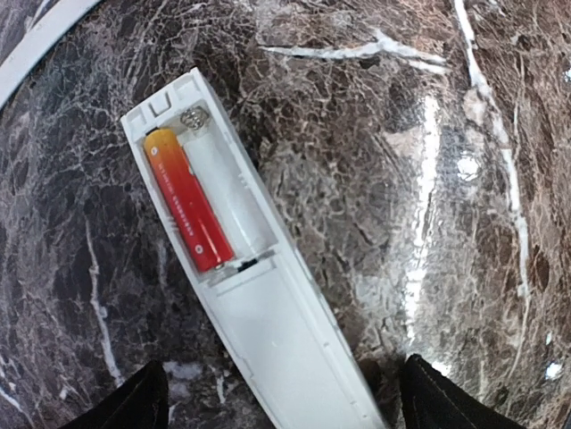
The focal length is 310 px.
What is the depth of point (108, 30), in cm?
11.0
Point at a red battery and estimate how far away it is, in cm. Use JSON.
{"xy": [191, 210], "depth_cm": 8.1}
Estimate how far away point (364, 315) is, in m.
0.10
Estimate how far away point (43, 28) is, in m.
0.11
